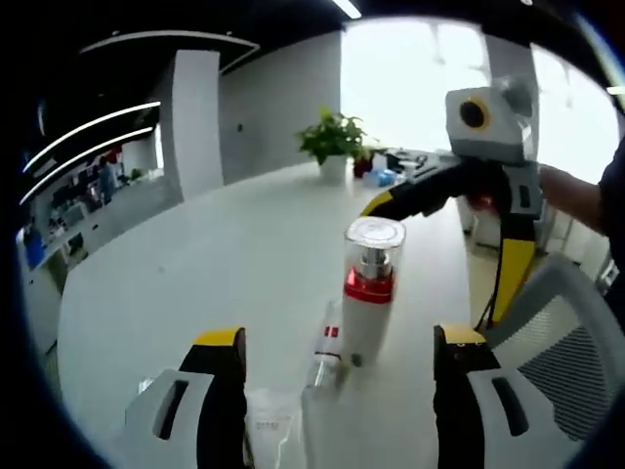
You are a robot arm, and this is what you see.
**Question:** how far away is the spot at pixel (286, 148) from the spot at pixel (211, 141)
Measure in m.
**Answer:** 1.042 m.

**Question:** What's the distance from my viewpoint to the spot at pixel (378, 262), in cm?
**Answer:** 12.9 cm.

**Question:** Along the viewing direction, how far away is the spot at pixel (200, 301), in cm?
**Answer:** 28.6 cm.

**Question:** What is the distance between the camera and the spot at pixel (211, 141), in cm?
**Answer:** 213.9 cm.

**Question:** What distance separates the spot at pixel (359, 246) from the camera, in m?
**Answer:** 0.124 m.

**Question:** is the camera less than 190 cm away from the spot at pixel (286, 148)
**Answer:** No.

